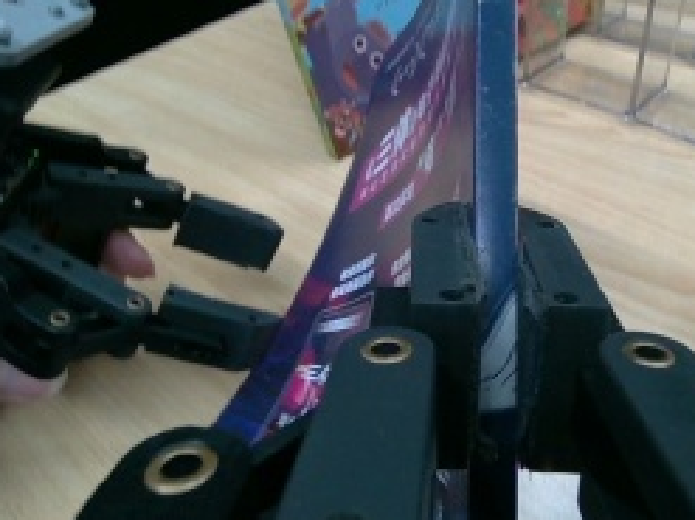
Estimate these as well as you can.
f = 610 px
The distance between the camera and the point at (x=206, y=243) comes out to 0.26 m.
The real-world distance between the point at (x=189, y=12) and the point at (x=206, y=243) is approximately 1.09 m.
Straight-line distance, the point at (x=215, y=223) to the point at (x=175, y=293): 0.06 m.
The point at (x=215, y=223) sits 0.26 m from the camera.
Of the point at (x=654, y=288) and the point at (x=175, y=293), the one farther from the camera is the point at (x=654, y=288).
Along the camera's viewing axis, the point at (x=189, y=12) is 1.21 m out.
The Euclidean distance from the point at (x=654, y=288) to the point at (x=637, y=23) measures 0.30 m.
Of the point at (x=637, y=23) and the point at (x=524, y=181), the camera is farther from the point at (x=637, y=23).
